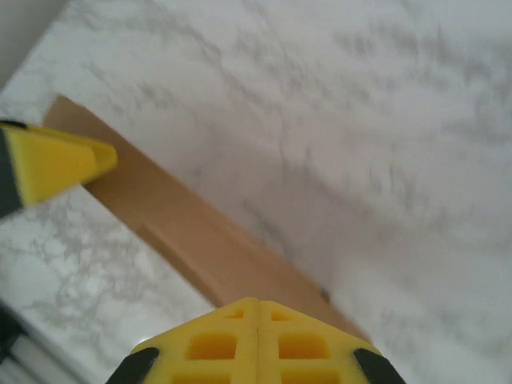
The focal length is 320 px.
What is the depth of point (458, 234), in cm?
32.8
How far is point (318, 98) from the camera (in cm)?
42.2
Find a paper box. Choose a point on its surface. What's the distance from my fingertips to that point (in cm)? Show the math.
Where the fingertips would meet: pixel (257, 316), depth: about 9.3 cm
Paper box: pixel (201, 235), depth: about 21.6 cm
Forward = object depth - fingertip depth = 21.6 - 9.3 = 12.3 cm
Right of the fingertips: about -3.8 cm
Down from the fingertips: about -0.8 cm
Straight-line distance = sqrt(forward^2 + right^2 + down^2) = sqrt(12.3^2 + (-3.8)^2 + (-0.8)^2) = 12.9 cm
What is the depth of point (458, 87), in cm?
38.1
